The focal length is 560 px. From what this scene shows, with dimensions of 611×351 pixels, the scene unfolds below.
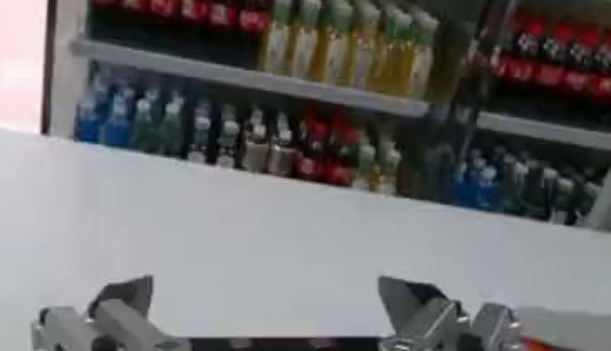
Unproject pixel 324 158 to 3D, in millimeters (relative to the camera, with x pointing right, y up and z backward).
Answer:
(45, 44, -1451)

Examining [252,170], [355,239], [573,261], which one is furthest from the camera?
[252,170]

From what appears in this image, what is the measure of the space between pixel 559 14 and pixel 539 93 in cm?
36.6

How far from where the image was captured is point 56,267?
39.9cm

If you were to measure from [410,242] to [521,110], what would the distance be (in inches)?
40.64

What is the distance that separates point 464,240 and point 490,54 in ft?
2.51

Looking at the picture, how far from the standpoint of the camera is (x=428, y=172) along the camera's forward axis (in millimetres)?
1416

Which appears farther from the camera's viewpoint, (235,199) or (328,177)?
(328,177)

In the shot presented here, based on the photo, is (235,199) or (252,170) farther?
(252,170)

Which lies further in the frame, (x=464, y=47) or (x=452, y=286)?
(x=464, y=47)

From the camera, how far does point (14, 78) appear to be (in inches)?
73.66

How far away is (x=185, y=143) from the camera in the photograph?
1.42m

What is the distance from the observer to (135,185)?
544mm

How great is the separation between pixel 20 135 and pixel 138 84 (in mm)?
945

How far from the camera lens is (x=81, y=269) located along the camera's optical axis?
1.328ft

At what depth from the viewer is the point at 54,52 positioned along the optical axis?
1176 mm

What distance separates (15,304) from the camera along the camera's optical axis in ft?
1.16

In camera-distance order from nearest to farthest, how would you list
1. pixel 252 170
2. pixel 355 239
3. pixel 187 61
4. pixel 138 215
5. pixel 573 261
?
pixel 138 215 < pixel 355 239 < pixel 573 261 < pixel 187 61 < pixel 252 170

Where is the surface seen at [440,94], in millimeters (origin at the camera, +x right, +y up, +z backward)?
(321, 196, -1384)

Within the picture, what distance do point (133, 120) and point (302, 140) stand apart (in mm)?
437

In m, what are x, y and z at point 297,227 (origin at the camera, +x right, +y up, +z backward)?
(-0.009, -0.050, -0.547)

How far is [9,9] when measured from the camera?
69.88 inches

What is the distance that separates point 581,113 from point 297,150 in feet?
2.44
